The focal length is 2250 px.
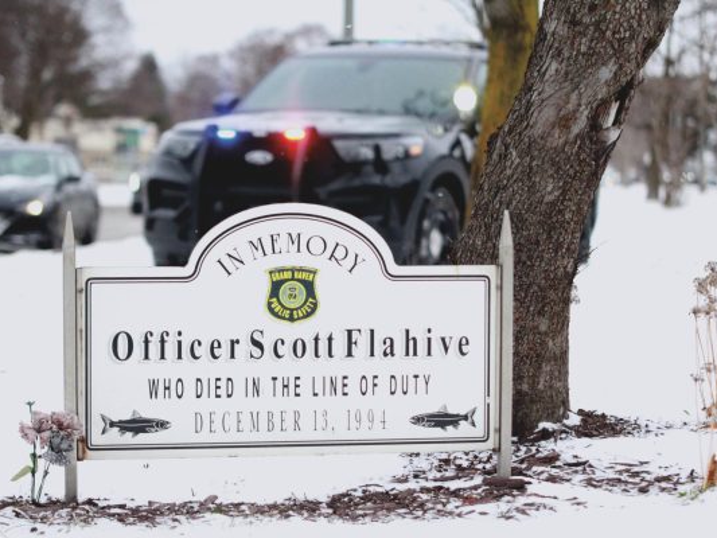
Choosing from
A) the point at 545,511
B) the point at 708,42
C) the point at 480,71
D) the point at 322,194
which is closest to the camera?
the point at 545,511

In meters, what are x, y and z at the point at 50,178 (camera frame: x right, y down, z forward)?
(-4.01, -1.18, 29.28)

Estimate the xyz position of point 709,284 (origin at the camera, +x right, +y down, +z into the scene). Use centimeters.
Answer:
(123, 5, 785)

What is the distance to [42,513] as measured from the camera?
7.38m

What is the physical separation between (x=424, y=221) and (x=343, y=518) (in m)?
8.18

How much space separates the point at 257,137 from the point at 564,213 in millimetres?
6180

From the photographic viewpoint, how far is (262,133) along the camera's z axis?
14.8m

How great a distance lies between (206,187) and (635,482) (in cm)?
757

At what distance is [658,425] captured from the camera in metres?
9.78

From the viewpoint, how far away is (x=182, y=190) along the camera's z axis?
15400mm

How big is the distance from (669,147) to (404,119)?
4740 cm

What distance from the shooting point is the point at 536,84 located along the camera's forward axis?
28.8ft

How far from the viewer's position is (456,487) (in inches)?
317

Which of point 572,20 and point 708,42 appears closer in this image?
point 572,20

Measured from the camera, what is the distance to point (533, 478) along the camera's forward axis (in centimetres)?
806

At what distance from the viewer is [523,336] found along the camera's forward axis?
29.5 feet

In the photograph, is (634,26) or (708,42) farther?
(708,42)

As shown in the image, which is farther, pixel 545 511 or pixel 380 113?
pixel 380 113

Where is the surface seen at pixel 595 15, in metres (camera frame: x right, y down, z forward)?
(0.90, -0.96, 8.52)

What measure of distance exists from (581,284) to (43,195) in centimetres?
1056

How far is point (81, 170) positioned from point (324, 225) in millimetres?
24750

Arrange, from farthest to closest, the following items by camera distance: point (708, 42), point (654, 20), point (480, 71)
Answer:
point (708, 42) → point (480, 71) → point (654, 20)

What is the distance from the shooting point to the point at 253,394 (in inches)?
303
